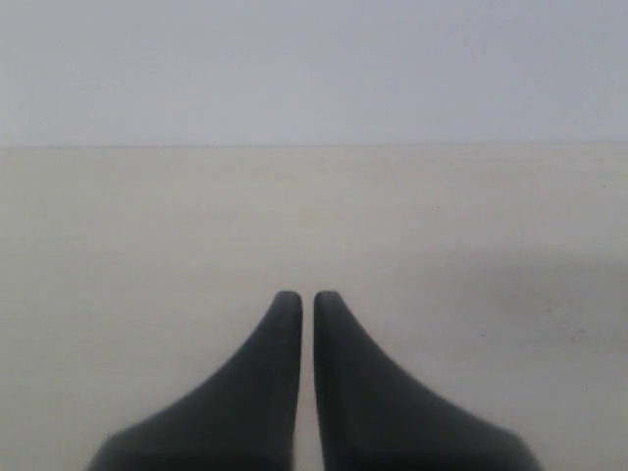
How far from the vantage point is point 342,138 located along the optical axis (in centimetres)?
67.0

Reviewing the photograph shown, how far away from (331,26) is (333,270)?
31.8 cm

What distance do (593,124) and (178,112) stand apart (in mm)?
557

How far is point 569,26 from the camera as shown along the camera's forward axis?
0.588 meters

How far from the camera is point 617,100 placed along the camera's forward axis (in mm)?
640

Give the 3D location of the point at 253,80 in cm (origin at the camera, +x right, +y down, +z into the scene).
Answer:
(-7.5, -17.0, 62.1)

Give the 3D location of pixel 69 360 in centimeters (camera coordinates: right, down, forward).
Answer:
(-17.3, 10.4, 34.7)

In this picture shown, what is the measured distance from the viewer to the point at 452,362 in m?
0.341

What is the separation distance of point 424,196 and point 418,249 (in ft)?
0.350

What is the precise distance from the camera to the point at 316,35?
59.2 cm

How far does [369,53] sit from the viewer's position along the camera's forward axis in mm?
606

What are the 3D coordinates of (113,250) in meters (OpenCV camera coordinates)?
(-0.189, 0.035, 0.462)

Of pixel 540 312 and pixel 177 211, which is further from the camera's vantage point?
pixel 177 211

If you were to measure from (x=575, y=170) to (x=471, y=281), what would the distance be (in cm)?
28.2

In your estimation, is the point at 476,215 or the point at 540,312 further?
the point at 476,215

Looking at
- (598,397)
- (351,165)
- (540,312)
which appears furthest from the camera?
(351,165)

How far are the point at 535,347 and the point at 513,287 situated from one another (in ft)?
0.219

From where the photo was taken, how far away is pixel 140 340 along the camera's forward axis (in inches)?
14.27

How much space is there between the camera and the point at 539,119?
655mm

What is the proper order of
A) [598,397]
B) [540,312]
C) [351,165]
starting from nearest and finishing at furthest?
1. [598,397]
2. [540,312]
3. [351,165]

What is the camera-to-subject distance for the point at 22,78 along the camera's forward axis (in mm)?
612

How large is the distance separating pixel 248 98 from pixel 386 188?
22.0 cm
